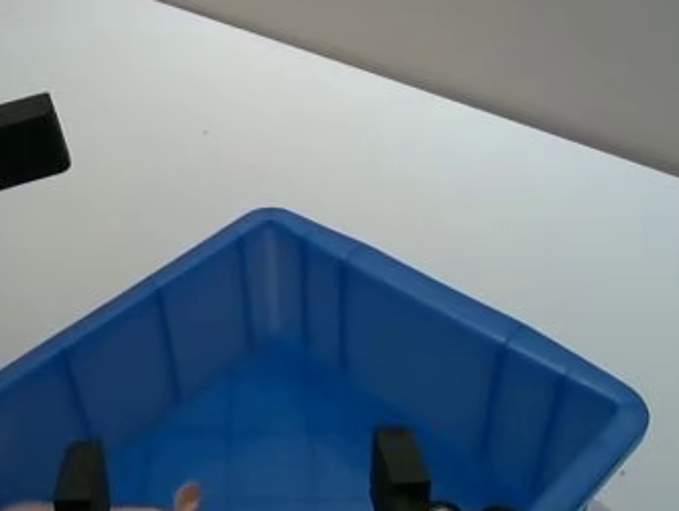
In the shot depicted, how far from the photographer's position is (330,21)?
2.009 feet

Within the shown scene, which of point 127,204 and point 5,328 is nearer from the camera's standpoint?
point 5,328

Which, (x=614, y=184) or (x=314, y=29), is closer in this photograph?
(x=614, y=184)

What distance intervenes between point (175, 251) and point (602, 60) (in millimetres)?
275

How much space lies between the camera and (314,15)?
2.035 ft

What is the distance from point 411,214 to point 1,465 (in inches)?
10.79

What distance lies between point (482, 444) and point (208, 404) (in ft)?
0.385

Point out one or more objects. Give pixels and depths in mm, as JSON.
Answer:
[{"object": "blue box", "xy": [464, 320], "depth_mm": 307}]

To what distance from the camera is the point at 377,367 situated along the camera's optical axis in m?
0.352

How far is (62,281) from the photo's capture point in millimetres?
428

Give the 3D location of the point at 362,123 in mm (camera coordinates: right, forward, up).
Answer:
(14, 549, 89)

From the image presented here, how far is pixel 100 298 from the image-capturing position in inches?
16.47

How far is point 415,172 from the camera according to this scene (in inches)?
19.96

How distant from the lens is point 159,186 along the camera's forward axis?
50.0cm

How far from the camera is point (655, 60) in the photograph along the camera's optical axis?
48.0 cm

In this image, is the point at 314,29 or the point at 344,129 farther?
the point at 314,29

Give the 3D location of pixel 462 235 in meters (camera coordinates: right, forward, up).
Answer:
(0.067, 0.461, 0.011)

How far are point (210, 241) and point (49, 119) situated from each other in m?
0.165
